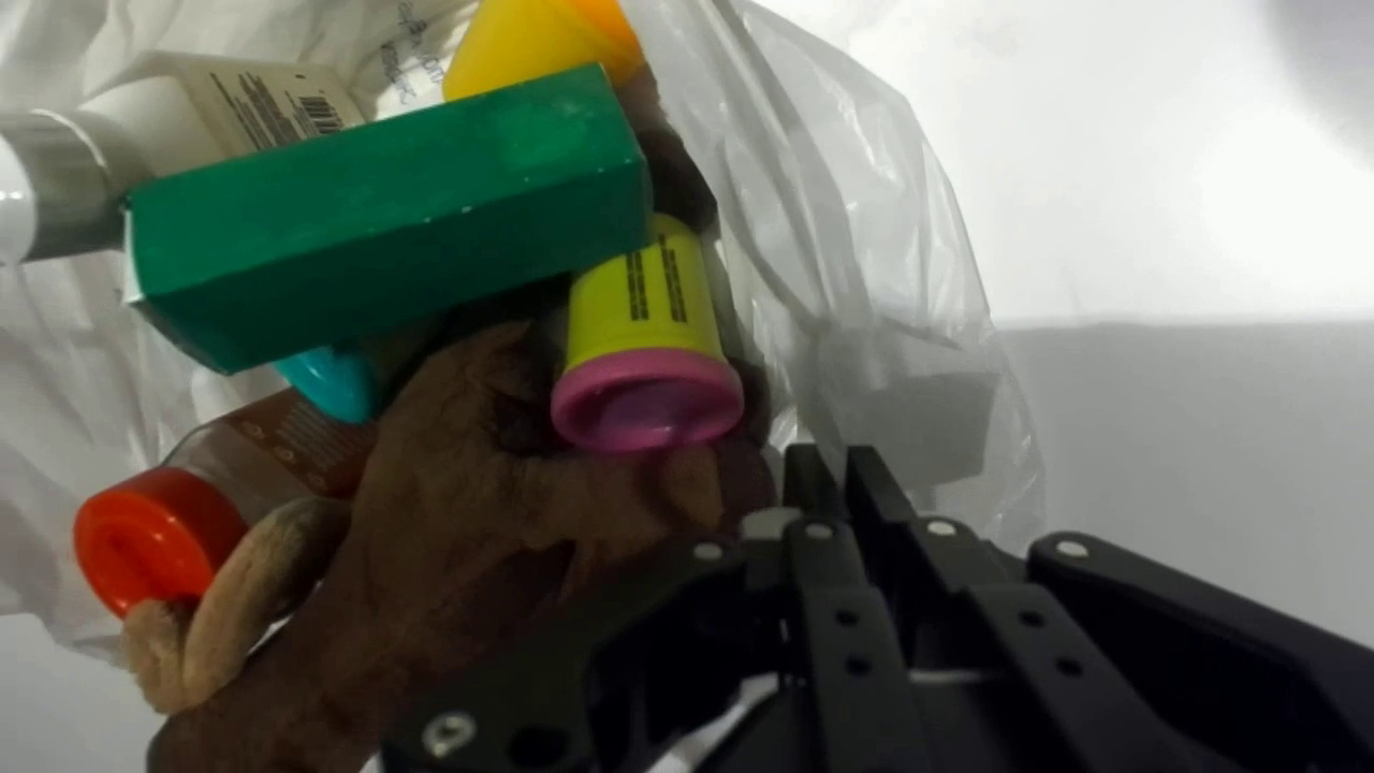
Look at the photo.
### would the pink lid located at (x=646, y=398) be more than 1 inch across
Yes

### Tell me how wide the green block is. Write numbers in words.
Two inches

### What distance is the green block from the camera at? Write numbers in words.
Seven inches

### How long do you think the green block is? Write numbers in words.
Four inches

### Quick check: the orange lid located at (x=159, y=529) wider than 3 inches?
No

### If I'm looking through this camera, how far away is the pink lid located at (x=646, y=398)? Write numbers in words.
Eight inches

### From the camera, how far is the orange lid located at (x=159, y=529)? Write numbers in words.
Eight inches

